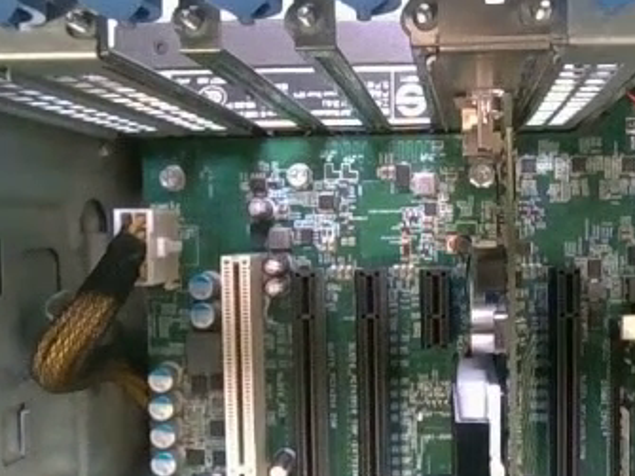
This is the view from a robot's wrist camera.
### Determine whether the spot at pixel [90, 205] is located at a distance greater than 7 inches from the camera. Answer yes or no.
Yes

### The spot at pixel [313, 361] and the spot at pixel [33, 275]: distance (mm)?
84 millimetres

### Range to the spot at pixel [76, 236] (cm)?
22.7 centimetres

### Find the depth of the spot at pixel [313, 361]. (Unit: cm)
23.8 centimetres

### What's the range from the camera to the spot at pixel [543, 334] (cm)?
22.8 centimetres

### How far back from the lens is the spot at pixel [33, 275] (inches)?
8.1 inches

